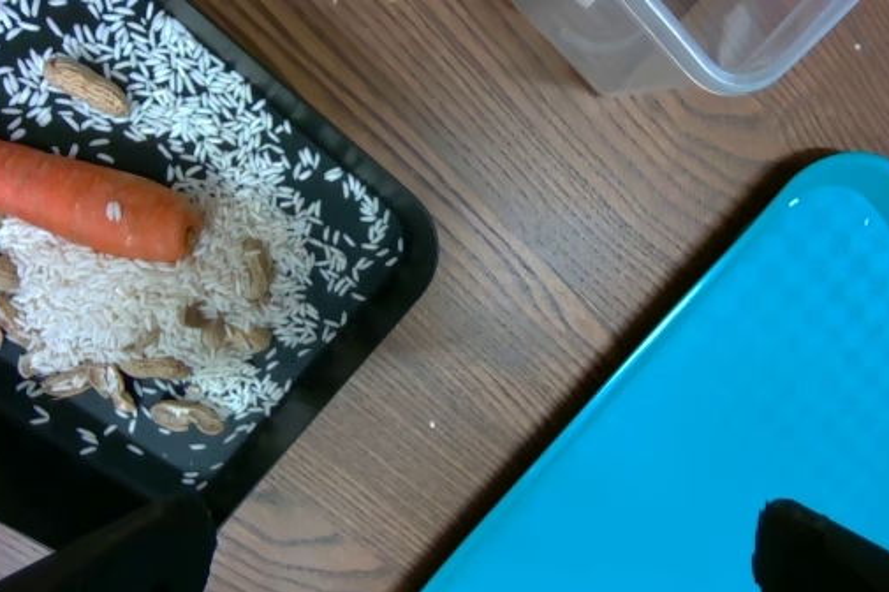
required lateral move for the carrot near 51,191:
left
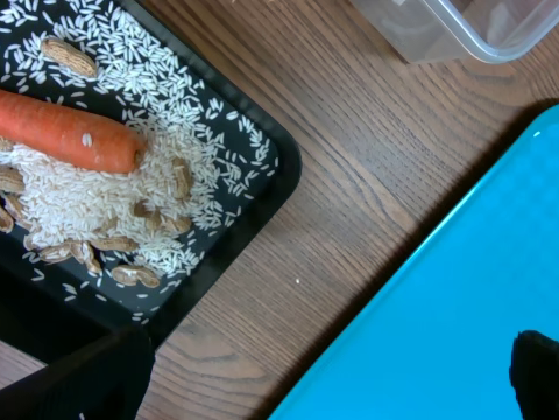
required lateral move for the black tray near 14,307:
left
